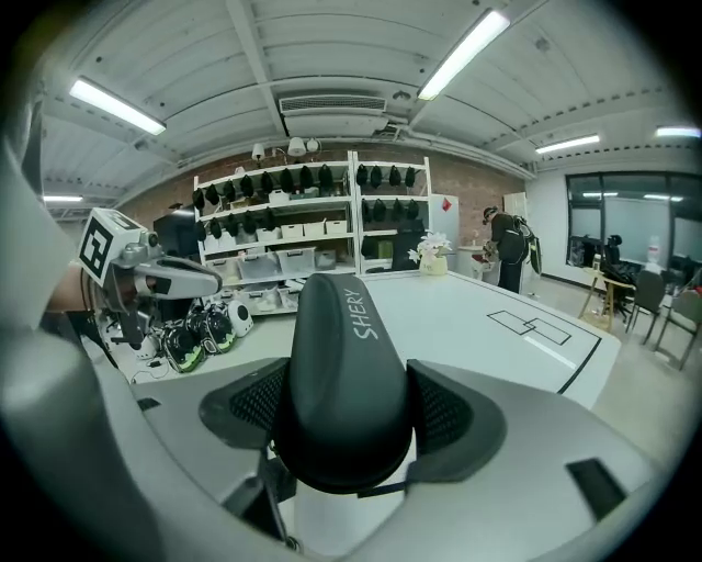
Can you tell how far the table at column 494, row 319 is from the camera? approx. 29 centimeters
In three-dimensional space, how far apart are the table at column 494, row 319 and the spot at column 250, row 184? approx. 227 centimeters
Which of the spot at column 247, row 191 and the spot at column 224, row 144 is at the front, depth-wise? the spot at column 247, row 191
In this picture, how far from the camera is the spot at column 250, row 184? approx. 158 centimeters
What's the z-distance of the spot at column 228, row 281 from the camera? approx. 177 centimeters
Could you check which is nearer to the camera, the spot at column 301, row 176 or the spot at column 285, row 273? the spot at column 301, row 176
